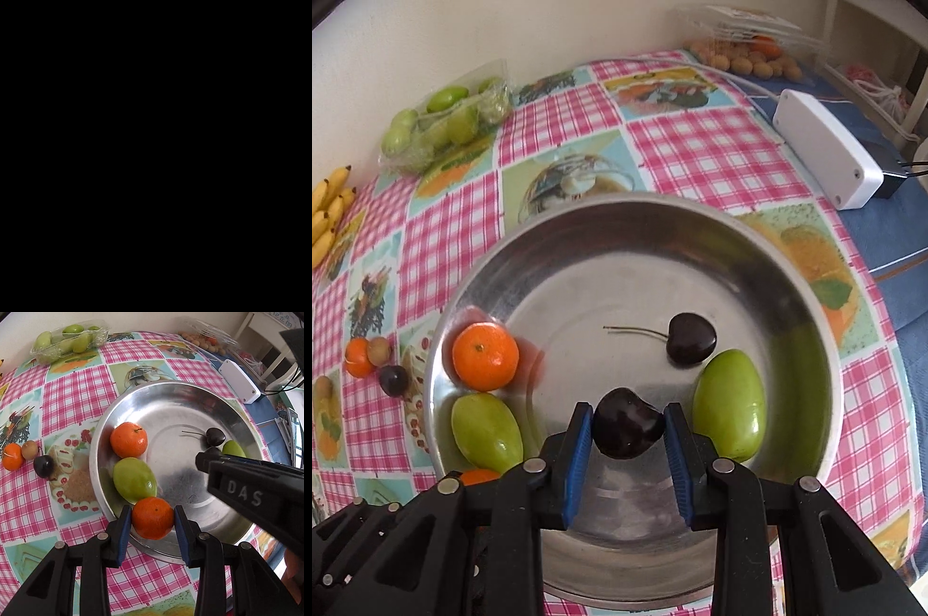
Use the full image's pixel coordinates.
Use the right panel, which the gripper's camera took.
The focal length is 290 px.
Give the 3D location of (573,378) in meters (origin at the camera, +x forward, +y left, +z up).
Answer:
(0.168, 0.028, -0.042)

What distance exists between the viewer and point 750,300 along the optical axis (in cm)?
15.6

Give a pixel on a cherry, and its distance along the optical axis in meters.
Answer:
(628,425), 0.105 meters

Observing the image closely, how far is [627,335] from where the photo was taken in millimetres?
171

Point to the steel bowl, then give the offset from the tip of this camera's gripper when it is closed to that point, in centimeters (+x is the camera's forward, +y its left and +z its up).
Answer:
(573,266), offset (6.1, 3.4, 7.5)

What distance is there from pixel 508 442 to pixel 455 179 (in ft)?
0.87

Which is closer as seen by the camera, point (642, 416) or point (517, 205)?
point (642, 416)

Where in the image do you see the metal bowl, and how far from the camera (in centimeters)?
[573, 228], 17.5 centimeters

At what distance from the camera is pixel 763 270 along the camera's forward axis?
0.14 m

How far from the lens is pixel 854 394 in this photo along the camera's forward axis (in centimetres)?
13.3

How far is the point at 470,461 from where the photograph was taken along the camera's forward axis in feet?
0.44

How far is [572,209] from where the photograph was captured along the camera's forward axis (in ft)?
0.55

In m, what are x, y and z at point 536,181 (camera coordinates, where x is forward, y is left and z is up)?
(0.226, 0.072, 0.110)

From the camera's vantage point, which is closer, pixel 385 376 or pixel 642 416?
pixel 642 416

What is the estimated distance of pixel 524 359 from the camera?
176 mm

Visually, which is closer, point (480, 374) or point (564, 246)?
point (480, 374)

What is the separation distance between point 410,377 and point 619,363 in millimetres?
176

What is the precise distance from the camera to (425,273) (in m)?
0.22

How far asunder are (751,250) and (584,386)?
0.12 metres

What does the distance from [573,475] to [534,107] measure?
0.37m
